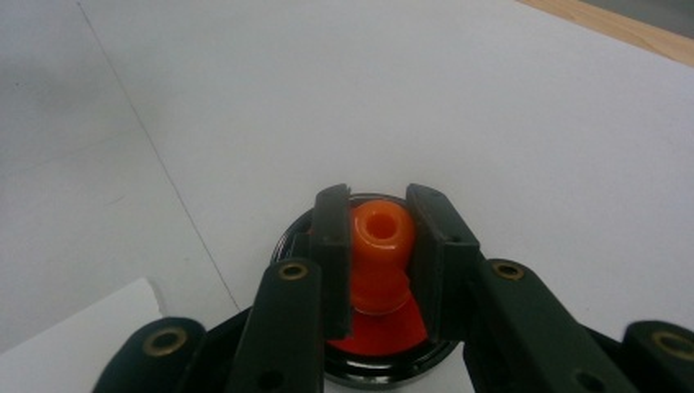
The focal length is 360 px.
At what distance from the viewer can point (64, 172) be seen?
16.8cm

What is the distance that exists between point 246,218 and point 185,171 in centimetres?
4.4

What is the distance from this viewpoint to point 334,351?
102 millimetres

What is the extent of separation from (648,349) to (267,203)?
0.430ft

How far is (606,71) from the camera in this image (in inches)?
8.74

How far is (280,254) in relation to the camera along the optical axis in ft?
0.351

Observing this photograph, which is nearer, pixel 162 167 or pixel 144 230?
pixel 144 230

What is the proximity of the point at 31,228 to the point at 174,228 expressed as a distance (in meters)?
0.060

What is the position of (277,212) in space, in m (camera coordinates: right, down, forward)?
(-0.029, 0.007, 0.152)

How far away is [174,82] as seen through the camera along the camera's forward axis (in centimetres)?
21.7

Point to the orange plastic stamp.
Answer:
[380, 246]

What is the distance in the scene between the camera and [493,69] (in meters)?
0.223

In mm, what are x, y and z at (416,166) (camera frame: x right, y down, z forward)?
(33, -14, 169)

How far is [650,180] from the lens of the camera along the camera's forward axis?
0.532 feet

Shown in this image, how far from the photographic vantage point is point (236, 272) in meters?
0.134

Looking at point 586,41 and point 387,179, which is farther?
point 586,41

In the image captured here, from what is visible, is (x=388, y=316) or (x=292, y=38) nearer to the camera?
(x=388, y=316)

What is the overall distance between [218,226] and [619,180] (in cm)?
18.0
